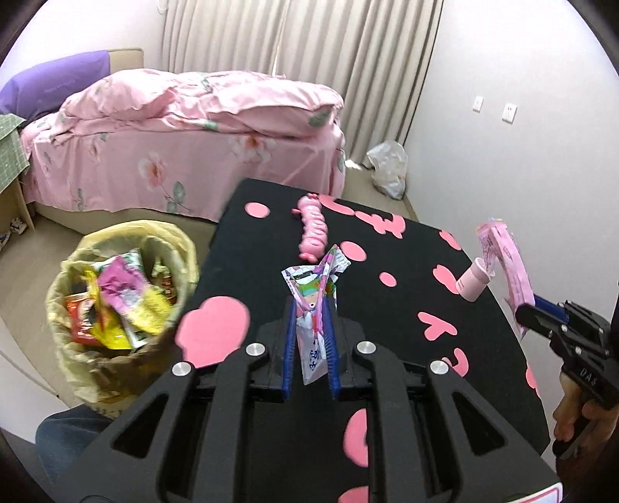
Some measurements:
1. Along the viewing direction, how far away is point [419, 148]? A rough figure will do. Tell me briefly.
1699 mm.
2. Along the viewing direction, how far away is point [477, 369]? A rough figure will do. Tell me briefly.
234 mm.
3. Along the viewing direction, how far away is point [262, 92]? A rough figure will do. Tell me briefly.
451 mm.
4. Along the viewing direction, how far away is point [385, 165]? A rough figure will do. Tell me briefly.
1669 mm.
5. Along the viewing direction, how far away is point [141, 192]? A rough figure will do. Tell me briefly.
603 mm.
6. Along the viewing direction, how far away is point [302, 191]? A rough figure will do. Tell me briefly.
477 mm.
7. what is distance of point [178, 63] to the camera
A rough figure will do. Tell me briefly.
Point [178, 63] sits about 1677 mm away.
